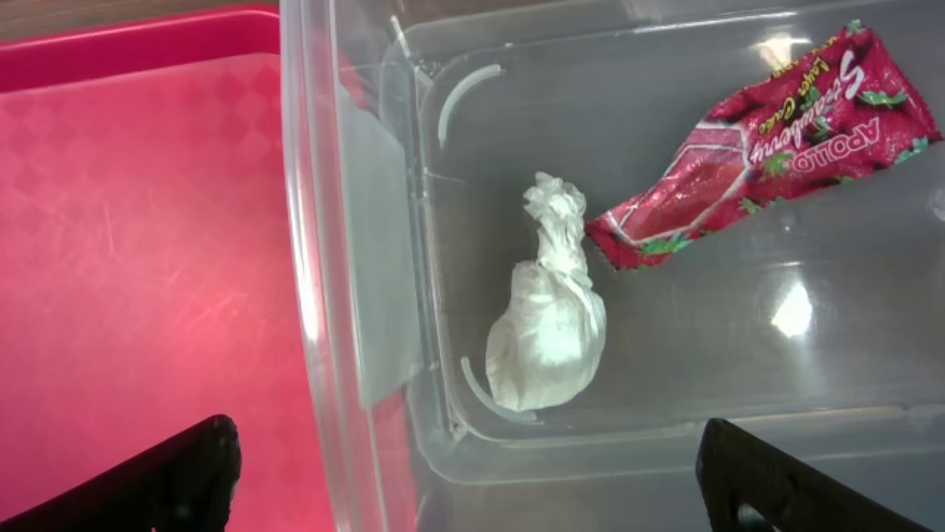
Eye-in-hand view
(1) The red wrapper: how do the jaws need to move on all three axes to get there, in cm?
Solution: 11.1 cm right, 3.8 cm up and 11.4 cm forward.
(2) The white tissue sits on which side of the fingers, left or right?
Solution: Right.
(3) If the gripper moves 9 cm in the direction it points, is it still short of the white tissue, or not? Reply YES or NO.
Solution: NO.
